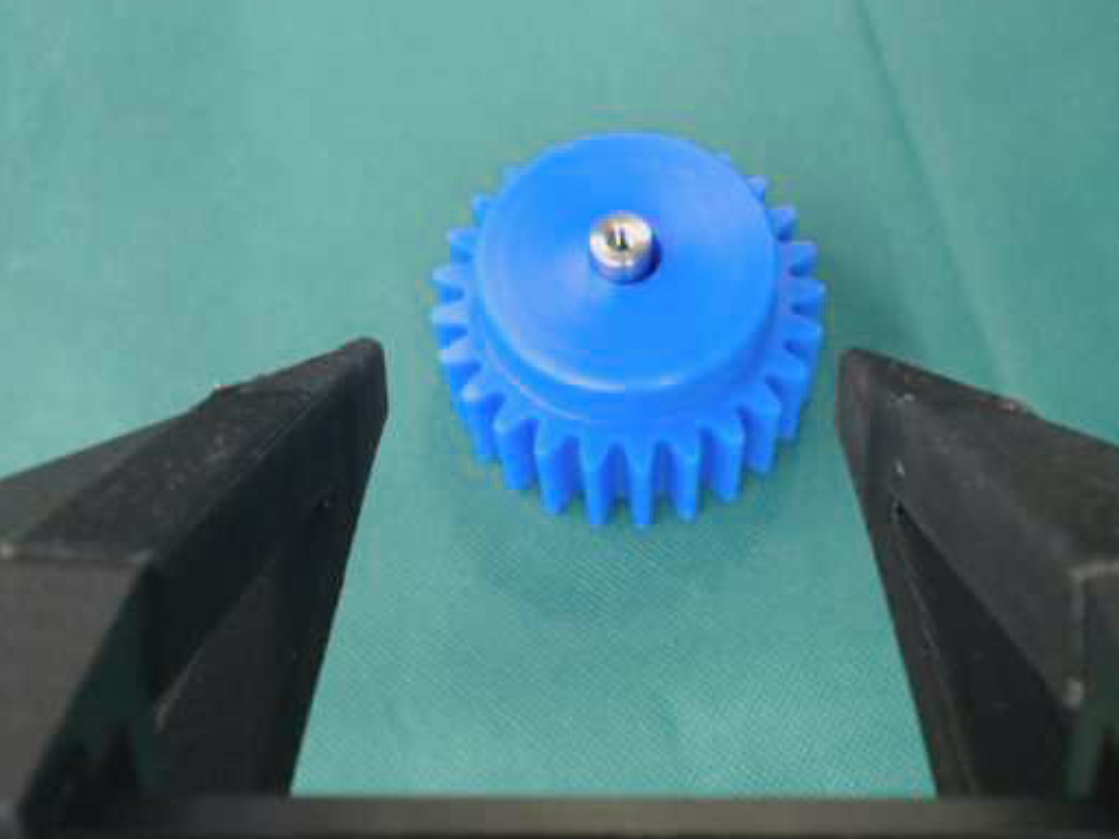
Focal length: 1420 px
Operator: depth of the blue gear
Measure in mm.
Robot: approximately 260 mm
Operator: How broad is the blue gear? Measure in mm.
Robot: approximately 78 mm
